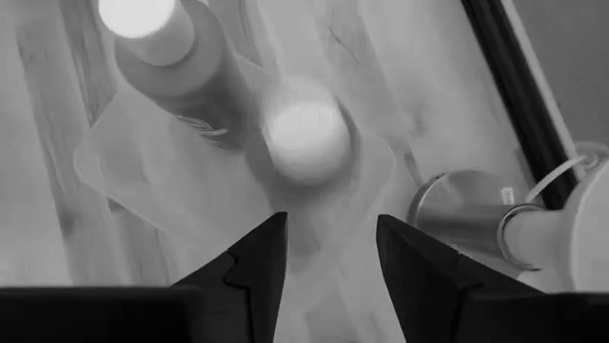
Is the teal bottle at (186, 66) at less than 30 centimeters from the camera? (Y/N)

Y

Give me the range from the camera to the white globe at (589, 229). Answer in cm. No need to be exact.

~10 centimeters

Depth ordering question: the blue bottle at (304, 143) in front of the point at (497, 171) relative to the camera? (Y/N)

Y

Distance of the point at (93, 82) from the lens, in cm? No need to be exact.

~28 centimeters

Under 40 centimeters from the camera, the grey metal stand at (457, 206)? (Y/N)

Y

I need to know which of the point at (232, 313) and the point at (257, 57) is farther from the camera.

the point at (257, 57)

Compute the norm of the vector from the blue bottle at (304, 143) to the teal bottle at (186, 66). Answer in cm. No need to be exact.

~6 centimeters

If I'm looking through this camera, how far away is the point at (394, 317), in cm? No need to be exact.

~25 centimeters

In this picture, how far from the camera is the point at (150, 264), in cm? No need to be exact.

~26 centimeters

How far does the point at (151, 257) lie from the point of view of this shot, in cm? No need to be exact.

~26 centimeters

